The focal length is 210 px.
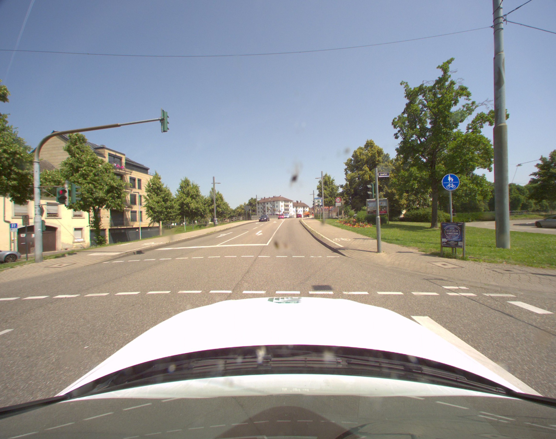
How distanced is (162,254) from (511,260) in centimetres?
1392

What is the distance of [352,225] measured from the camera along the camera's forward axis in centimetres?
2283

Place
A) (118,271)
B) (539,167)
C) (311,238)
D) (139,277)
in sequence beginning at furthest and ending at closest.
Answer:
1. (539,167)
2. (311,238)
3. (118,271)
4. (139,277)

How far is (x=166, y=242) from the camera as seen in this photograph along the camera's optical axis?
14.6 meters

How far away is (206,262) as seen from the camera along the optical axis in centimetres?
787

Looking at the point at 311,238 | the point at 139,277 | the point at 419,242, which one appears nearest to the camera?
the point at 139,277

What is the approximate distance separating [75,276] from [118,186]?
13439mm

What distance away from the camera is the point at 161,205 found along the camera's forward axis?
75.1 ft

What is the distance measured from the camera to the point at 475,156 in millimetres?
16768

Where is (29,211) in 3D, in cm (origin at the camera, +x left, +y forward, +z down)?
(2546, 2099, -73)

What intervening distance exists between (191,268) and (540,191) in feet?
226

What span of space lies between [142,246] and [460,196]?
30177mm

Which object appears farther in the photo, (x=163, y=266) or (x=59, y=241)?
(x=59, y=241)

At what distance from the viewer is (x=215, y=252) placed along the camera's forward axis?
32.5ft

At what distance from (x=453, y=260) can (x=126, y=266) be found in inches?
462

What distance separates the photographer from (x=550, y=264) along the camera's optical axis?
19.9ft

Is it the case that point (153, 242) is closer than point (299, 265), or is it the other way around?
point (299, 265)

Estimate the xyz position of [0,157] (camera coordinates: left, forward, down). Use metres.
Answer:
(14.60, 10.80, -3.13)

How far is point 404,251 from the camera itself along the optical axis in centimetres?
870

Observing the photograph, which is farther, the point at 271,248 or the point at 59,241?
the point at 59,241

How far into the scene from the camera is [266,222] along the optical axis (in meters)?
39.7

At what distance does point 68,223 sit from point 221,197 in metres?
20.6

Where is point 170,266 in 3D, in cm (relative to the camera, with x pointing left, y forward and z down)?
(399, 744, 170)
